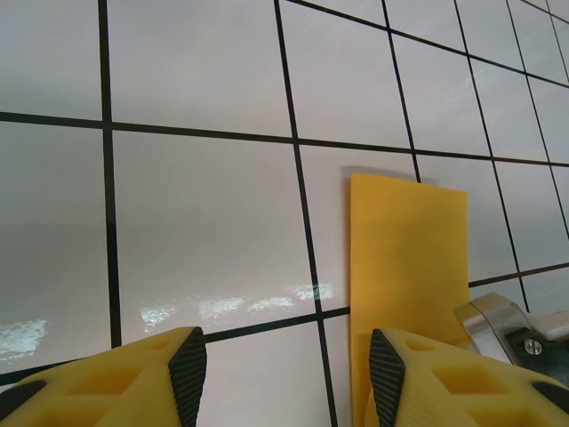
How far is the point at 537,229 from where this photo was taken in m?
0.315

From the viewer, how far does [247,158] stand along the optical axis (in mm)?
189

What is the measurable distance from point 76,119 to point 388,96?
0.656 ft

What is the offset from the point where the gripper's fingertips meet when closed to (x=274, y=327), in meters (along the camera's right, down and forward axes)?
(-0.006, 0.022, 0.082)

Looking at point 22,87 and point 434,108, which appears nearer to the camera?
point 22,87

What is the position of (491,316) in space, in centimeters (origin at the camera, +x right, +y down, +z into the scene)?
(8.7, 4.2, 14.6)

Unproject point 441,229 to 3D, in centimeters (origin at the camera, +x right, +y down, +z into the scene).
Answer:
(11.4, 1.0, 25.2)

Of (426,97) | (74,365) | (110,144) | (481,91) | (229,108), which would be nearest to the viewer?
(74,365)

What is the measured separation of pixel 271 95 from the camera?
0.673 ft

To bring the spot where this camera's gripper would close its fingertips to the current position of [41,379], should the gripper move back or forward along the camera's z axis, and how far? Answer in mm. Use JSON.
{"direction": "back", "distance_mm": 30}

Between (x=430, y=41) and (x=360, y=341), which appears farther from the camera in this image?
(x=430, y=41)

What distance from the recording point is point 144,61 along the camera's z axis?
17.3cm

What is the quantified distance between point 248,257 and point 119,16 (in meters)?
0.135

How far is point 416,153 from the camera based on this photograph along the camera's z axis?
0.256 meters

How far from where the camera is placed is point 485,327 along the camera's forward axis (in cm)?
14.4

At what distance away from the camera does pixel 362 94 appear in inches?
9.52

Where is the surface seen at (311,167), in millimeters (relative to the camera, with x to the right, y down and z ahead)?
(17, -28, 208)

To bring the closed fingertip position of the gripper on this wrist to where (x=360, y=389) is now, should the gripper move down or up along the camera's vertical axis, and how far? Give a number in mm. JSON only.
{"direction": "down", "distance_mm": 61}

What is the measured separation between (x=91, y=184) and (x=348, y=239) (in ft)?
0.454

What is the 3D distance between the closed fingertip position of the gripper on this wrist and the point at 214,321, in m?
0.078

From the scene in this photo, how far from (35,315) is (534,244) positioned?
36.2 centimetres

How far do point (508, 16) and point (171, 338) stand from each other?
469mm

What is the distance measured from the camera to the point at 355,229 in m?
0.212

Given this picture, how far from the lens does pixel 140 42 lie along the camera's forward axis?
0.570 feet

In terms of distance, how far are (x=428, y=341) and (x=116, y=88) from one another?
0.165 meters

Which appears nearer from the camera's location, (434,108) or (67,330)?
(67,330)

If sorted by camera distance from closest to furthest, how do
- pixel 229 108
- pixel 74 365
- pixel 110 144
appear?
pixel 74 365 → pixel 110 144 → pixel 229 108
